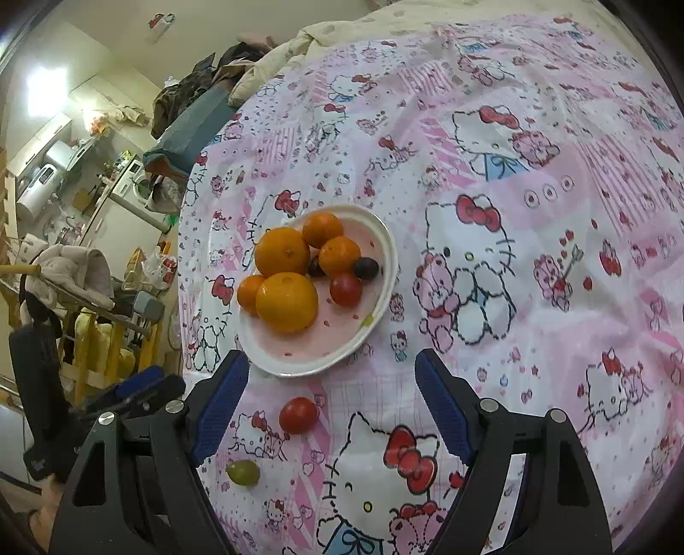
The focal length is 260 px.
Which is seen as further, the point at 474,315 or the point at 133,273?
the point at 133,273

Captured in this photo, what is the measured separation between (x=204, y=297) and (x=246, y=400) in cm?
16.3

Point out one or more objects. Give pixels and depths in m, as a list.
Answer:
- green grape [243, 473]: 0.200 m
- loose red tomato [298, 415]: 0.210 m
- white plate [295, 367]: 0.226 m
- red cherry tomato [345, 289]: 0.239 m

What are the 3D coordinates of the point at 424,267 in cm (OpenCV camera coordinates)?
(7.9, -1.4, 21.5)

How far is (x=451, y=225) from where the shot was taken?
0.212 meters

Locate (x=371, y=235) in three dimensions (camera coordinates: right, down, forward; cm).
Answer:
(4.0, -4.9, 26.0)

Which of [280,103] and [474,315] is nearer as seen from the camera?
[474,315]

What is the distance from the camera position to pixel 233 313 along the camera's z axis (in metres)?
0.318

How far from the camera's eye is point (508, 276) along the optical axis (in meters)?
0.173

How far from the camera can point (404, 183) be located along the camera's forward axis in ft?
0.889

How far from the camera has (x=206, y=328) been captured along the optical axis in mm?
325

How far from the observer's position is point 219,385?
85mm

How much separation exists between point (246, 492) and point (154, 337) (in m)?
1.389

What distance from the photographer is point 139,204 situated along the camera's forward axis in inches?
80.04

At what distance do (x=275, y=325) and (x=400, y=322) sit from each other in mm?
117

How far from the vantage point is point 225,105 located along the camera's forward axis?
62.3cm

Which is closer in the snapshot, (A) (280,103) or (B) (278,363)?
(B) (278,363)

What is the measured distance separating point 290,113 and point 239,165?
168 millimetres
